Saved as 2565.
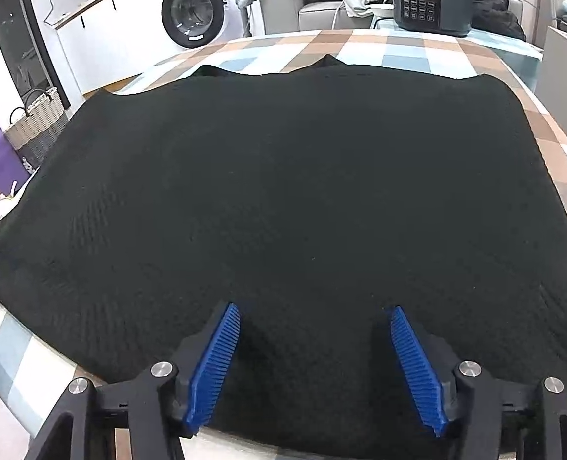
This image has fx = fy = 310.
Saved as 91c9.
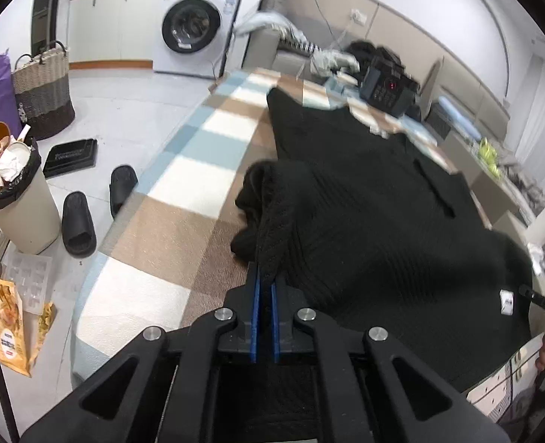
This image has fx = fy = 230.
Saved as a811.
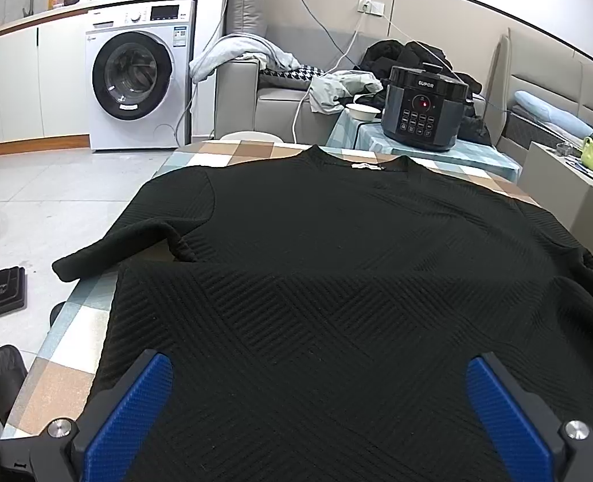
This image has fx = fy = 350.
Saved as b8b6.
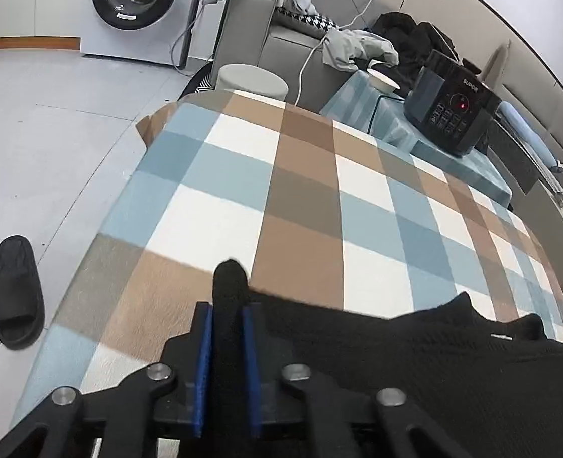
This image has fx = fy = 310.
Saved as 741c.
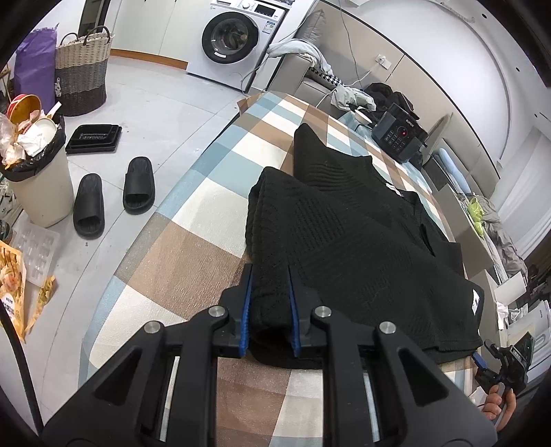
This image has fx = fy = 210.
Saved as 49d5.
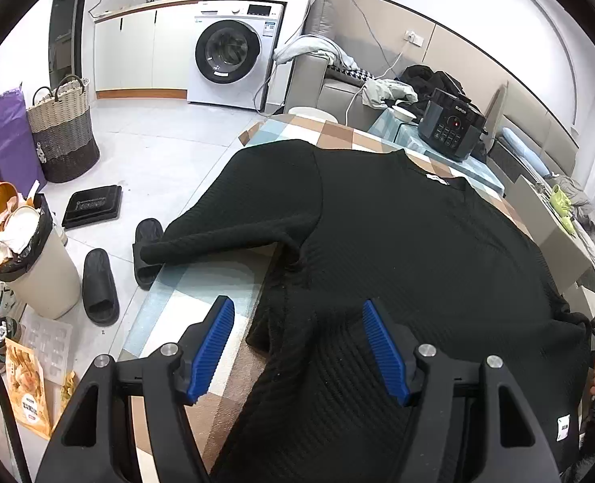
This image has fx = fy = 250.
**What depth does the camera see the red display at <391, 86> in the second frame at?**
940 millimetres

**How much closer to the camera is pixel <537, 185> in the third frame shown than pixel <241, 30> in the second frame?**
237 millimetres

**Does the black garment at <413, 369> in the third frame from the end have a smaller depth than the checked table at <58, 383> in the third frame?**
yep

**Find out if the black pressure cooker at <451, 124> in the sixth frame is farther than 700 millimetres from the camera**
yep

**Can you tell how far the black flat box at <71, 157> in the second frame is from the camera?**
775 millimetres

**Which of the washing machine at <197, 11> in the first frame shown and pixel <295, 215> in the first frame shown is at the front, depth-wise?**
pixel <295, 215> in the first frame shown

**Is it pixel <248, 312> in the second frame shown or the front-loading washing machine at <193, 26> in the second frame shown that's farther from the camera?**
the front-loading washing machine at <193, 26> in the second frame shown

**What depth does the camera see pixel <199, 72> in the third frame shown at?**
1799 millimetres

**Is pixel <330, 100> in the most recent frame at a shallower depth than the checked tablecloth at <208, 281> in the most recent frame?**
nope

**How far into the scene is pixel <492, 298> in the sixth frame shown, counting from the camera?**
292 millimetres

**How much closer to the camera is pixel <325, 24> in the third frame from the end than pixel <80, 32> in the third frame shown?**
468 millimetres

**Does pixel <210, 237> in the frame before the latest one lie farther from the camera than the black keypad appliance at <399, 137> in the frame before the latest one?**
nope

